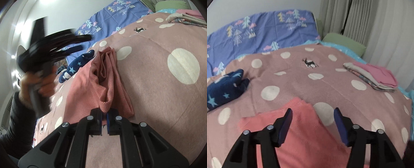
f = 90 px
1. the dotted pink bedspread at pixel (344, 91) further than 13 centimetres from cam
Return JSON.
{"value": true}
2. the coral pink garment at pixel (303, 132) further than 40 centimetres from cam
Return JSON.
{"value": false}
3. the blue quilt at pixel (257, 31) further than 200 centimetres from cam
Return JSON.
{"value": false}
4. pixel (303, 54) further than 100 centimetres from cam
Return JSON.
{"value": false}
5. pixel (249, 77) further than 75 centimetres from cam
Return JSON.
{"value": false}
